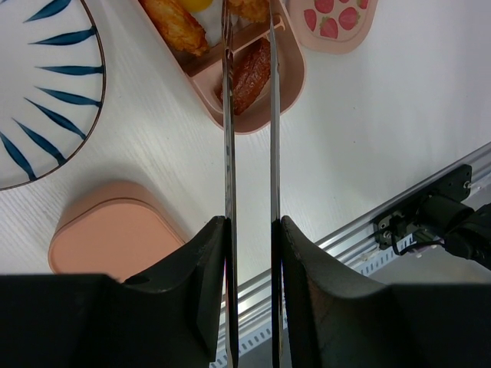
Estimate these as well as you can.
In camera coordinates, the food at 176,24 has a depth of nine inches.
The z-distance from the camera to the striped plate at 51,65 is nine inches.
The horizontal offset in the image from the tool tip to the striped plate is six inches left.
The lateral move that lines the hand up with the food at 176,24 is two inches left.
